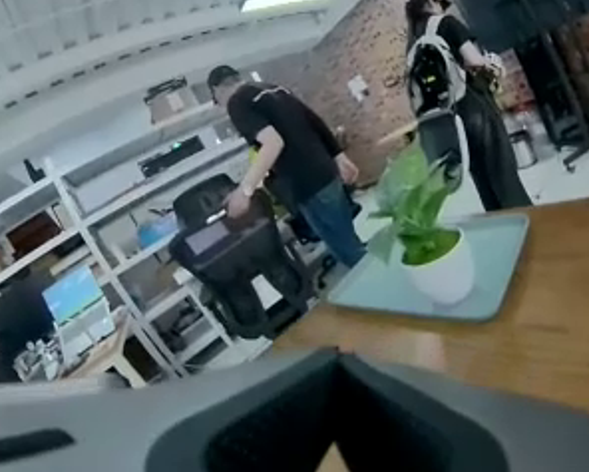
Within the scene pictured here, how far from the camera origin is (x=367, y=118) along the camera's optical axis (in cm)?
405.7

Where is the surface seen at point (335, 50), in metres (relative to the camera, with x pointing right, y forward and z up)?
(0.541, 3.810, 2.671)

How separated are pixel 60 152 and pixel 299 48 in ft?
12.71

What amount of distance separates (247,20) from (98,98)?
1.85 metres

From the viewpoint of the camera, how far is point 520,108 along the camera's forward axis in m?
2.12

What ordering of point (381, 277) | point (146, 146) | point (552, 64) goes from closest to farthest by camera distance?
point (381, 277) → point (552, 64) → point (146, 146)

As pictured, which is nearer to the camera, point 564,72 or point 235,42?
point 564,72

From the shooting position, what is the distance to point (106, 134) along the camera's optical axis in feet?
13.51

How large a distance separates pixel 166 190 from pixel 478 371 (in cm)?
277.3

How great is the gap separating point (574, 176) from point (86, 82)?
427.6cm

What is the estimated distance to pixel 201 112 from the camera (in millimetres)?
2510

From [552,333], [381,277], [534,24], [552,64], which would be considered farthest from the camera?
[552,64]

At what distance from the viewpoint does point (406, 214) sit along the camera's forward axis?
363mm

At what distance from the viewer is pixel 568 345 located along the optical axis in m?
0.22

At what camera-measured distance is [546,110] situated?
190.8cm

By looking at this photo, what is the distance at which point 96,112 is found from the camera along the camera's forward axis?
2.70m

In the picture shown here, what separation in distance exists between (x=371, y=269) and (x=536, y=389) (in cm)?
40.9

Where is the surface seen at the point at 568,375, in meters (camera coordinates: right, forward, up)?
(0.239, 0.200, -0.138)

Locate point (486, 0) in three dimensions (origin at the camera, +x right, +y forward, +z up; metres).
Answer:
(1.419, 1.556, 1.749)

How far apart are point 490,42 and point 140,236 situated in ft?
10.47

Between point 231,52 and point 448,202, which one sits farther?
point 231,52

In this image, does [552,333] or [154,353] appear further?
[154,353]

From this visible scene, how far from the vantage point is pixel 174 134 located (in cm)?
278.1
